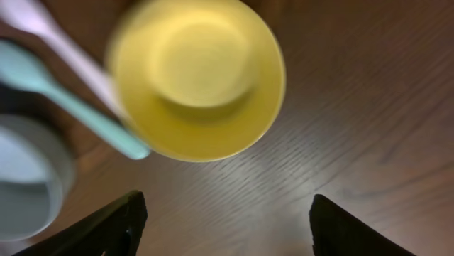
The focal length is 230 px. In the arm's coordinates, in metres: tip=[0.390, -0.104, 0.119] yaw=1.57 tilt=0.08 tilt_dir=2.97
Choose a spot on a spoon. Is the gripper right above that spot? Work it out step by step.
Spoon: at (24, 73)
Where the gripper would land: (223, 121)
Offset right in the image ≈ -0.173 m
Offset up in the image ≈ 0.041 m
Image right, in the arm's axes = (cos(yaw), sin(yaw)) = (cos(1.57), sin(1.57)) = (0.001, 1.000)
Image up, in the arm's axes = (-sin(yaw), cos(yaw)) = (-1.000, 0.001)
Move = offset right × image right + offset up × image up = -0.173 × (0.001, 1.000) + 0.041 × (-1.000, 0.001) = (-0.041, -0.173) m
Goal = tip + move = (0.390, -0.104) + (-0.041, -0.173) = (0.349, -0.277) m
Distance to move = √((-0.041)² + (-0.173)²) = 0.178 m
Lined up (within 0.02 m)? 0.178 ≥ 0.02, so no
